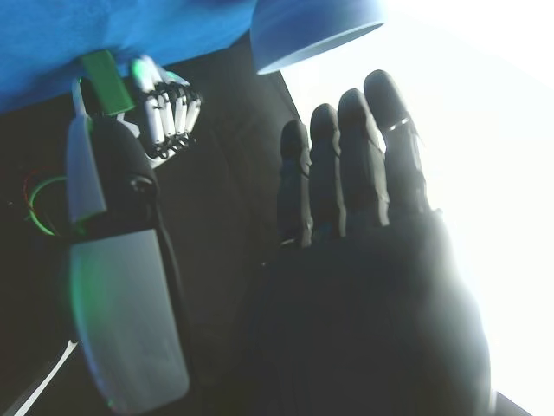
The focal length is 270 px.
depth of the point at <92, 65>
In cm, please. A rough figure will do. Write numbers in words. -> thirty-two centimetres
